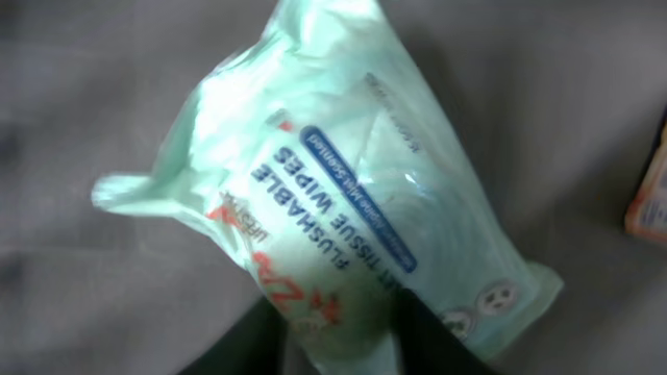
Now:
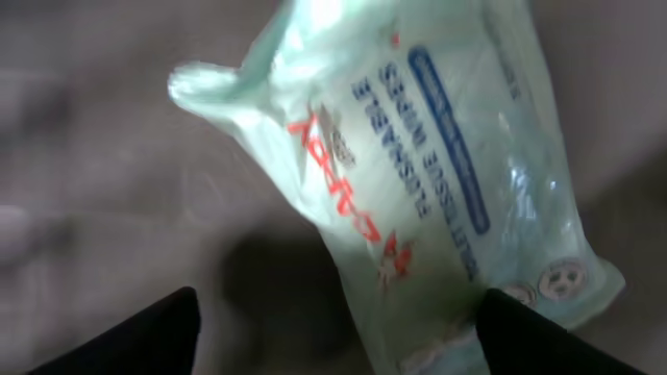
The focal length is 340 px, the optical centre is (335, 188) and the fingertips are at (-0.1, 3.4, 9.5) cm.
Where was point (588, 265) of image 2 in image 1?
[519, 281]
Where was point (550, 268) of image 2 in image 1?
[484, 290]
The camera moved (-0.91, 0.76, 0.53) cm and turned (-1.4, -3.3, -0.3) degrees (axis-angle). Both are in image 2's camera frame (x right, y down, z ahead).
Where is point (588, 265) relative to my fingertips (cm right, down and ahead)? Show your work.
Same point in image 1: (519, 281)
Lens distortion: small
With the camera's turn undone = (519, 281) rotated by (1.4, 3.3, 0.3) degrees = (543, 276)
Shift in x = 543 - 588 = -45 px
Pixels from centre = 543 - 335 = 208 px
Depth = (focal length * move right - pixels from centre * move ahead) / shift = (340 * (-0.91) - 208 * 0.53) / (-45) = (-309.4 - 110.24) / (-45) = -419.64 / (-45) = 9.3 cm
Right of the camera = (x - centre x) * depth / focal length = (588 - 335) * 9.3 / 340 = 6.9 cm
Down from the camera = (y - centre y) * depth / focal length = (265 - 188) * 9.3 / 340 = 2.1 cm
Offset = (right, down, depth) - fingertips = (6.9, 2.1, 9.3) - (-0.1, 3.4, 9.5) = (7.0, -1.3, -0.2) cm
Between the fingers? no
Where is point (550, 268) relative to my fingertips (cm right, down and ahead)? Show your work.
Same point in image 1: (484, 290)
Lens distortion: small
With the camera's turn undone = (484, 290) rotated by (1.4, 3.3, 0.3) degrees = (506, 285)
Shift in x = 506 - 550 = -44 px
Pixels from centre = 506 - 335 = 171 px
Depth = (focal length * move right - pixels from centre * move ahead) / shift = (340 * (-0.91) - 171 * 0.53) / (-44) = (-309.4 - 90.63) / (-44) = -400.03 / (-44) = 9.1 cm
Right of the camera = (x - centre x) * depth / focal length = (550 - 335) * 9.1 / 340 = 5.8 cm
Down from the camera = (y - centre y) * depth / focal length = (268 - 188) * 9.1 / 340 = 2.1 cm
Offset = (right, down, depth) - fingertips = (5.8, 2.1, 9.1) - (-0.1, 3.4, 9.5) = (5.9, -1.3, -0.4) cm
Between the fingers? no
